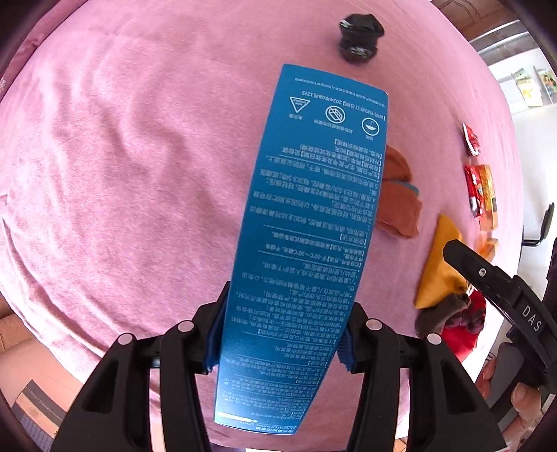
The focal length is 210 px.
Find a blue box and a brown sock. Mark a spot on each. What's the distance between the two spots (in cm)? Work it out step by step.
Blue box: pixel (303, 243), depth ≈ 6.8 cm
Brown sock: pixel (397, 198), depth ≈ 17.5 cm
Offset in the image plane ≈ 10.7 cm
Depth offset = 17.5 - 6.8 = 10.7 cm
Total distance = √(offset in the image plane² + depth offset²) = √(10.7² + 10.7²) = 15.1 cm
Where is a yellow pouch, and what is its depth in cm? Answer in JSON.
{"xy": [438, 264], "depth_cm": 21.0}
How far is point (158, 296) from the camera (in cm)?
15.1
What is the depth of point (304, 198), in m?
0.07
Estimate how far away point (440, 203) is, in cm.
23.3
